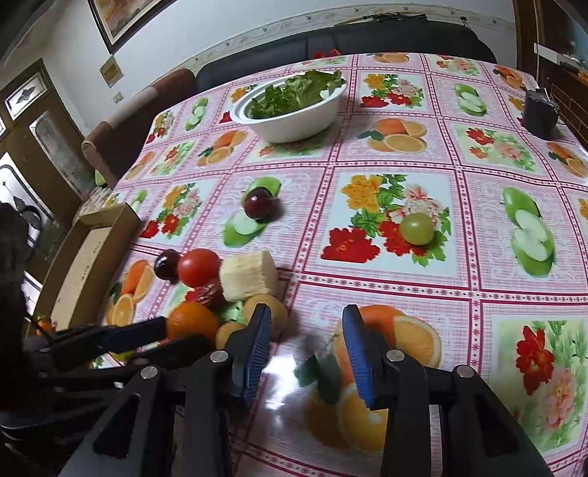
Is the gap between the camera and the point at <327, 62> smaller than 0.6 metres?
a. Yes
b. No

a

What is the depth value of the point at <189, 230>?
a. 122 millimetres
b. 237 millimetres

b

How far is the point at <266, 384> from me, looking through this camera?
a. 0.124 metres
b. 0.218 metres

a

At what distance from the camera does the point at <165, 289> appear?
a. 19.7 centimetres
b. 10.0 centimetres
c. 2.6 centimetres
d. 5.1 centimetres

a

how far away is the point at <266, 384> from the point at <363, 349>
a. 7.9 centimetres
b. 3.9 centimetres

a

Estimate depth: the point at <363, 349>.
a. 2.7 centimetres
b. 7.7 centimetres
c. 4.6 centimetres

b

